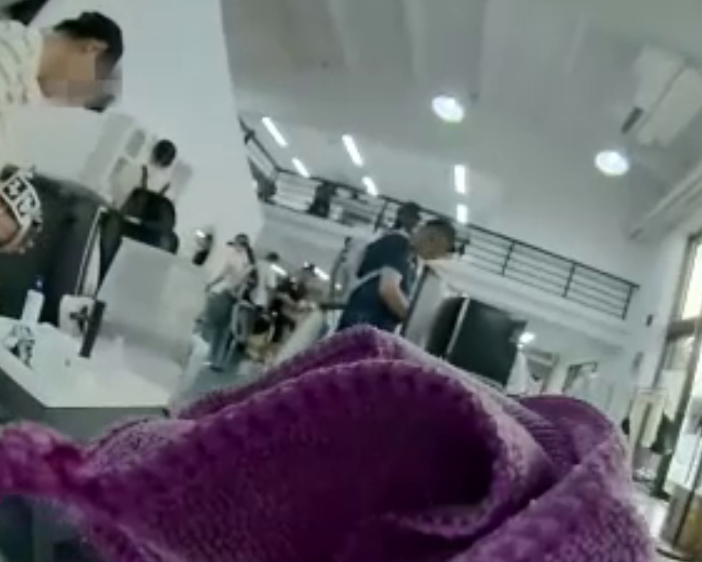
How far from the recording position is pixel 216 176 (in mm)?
4709

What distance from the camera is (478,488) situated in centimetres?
8.4

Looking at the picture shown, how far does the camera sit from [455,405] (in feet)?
0.290

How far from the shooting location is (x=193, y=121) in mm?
4114

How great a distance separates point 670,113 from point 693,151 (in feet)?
2.529

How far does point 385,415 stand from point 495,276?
647.9cm

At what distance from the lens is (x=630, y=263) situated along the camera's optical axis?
5481mm

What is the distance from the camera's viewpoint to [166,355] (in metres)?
1.755

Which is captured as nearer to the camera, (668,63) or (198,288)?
(198,288)

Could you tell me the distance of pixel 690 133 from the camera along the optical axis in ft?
12.033

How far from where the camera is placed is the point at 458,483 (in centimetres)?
8.6

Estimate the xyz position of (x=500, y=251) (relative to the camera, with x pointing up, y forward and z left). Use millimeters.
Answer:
(593, 6342, -2547)

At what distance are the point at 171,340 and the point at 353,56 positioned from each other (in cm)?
561.0

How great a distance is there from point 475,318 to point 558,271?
496.7cm

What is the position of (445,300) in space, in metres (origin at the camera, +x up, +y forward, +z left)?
(-0.093, 1.865, -0.460)
